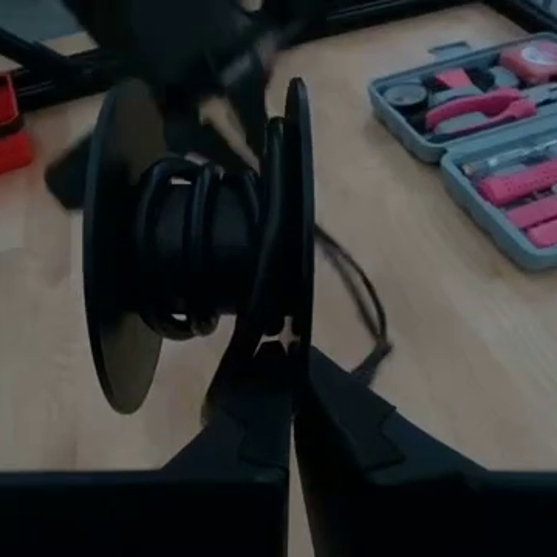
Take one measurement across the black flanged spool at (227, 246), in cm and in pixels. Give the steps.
Physical size ≈ 4.2 cm
Endpoints: (84, 246), (311, 246)
Apparent size = 311 - 84 = 227 px
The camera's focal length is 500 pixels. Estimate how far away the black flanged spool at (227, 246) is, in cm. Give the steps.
Distance = focal length · physical size / apparent size = 500 · 4.2 / 227 = 9.3 cm
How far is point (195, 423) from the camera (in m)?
0.310
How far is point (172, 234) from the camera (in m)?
0.106
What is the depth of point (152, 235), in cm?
10.5
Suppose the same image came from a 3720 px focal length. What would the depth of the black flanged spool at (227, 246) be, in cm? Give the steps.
Distance = focal length · physical size / apparent size = 3720 · 4.2 / 227 = 68.8 cm
